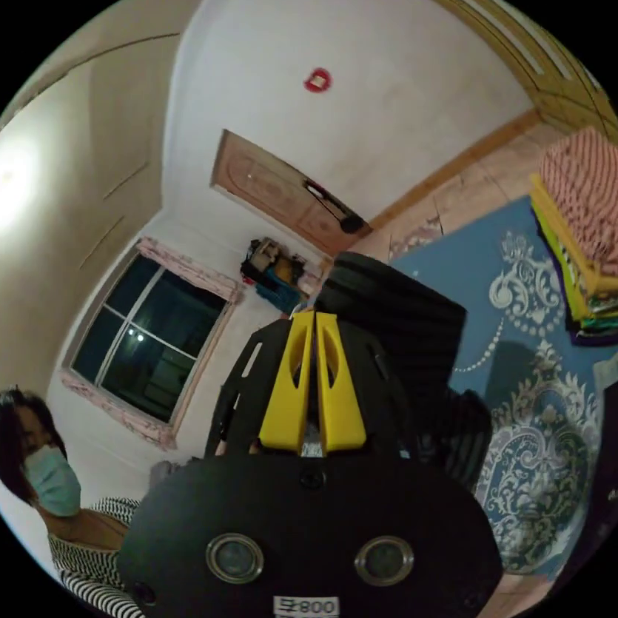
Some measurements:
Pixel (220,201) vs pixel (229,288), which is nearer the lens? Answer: pixel (220,201)
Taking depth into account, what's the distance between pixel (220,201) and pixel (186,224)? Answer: 115 cm
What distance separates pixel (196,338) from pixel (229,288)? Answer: 113 cm
